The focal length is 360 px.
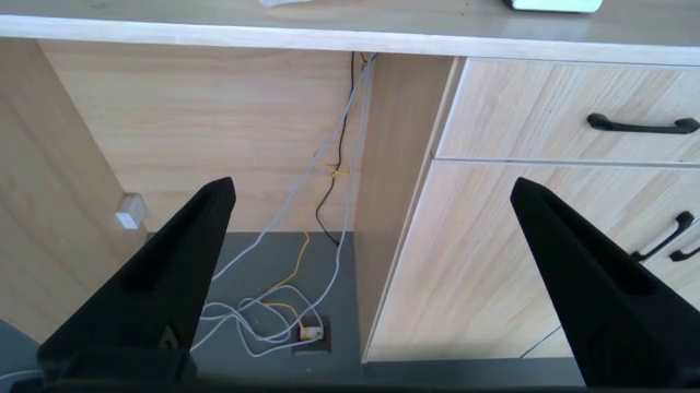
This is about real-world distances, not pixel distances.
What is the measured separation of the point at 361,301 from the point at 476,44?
0.844 m

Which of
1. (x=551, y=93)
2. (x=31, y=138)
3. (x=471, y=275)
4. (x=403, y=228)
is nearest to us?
(x=551, y=93)

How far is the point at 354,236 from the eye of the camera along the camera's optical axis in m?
1.230

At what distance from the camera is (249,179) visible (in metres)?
1.131

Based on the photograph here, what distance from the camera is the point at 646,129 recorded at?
0.412 metres

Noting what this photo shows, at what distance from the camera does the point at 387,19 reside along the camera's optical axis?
34.9 cm

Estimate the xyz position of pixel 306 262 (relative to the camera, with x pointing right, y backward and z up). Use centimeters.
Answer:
(-14.6, -124.4, -20.1)

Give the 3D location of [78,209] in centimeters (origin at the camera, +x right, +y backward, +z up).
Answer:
(-71.5, -94.1, -1.1)

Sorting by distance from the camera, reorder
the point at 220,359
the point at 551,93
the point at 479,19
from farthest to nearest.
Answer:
the point at 220,359
the point at 551,93
the point at 479,19

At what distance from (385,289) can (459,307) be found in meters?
0.180

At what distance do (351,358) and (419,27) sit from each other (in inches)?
38.11

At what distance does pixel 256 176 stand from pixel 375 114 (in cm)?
47.3

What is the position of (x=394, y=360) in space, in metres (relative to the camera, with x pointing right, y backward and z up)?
(0.125, -0.991, -0.432)

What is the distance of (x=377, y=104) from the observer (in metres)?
0.791

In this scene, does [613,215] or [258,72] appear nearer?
[613,215]

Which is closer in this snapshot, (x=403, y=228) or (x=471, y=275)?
(x=403, y=228)

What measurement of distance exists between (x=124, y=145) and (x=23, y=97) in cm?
26.5

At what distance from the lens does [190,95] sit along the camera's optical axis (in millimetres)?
909

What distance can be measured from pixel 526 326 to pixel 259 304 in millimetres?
769

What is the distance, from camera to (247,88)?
89.9 centimetres

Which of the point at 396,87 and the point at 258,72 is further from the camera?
the point at 258,72

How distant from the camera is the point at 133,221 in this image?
1.145 m

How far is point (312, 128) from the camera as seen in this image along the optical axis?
0.990 metres
